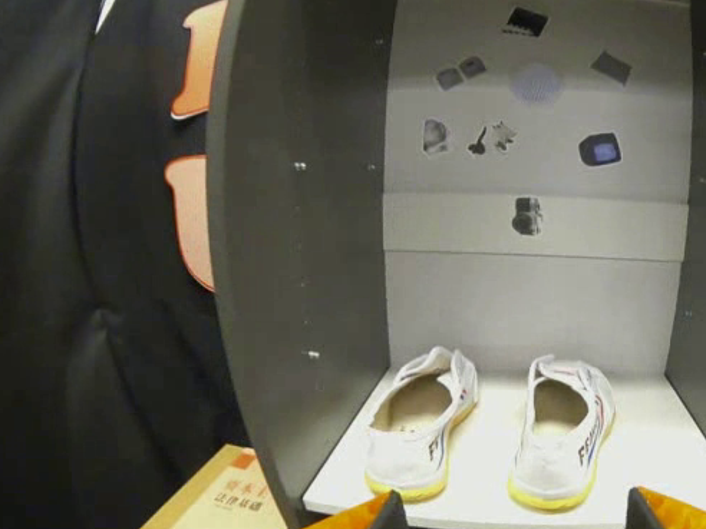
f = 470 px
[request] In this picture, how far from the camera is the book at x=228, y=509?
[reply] Roughly 0.533 m
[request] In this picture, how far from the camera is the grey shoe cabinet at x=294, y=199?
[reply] Roughly 0.327 m
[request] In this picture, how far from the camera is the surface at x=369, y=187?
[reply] Roughly 0.476 m
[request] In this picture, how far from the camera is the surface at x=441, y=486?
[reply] Roughly 0.295 m
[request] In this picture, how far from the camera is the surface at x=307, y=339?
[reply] Roughly 0.349 m
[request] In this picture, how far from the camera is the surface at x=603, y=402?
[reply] Roughly 0.330 m
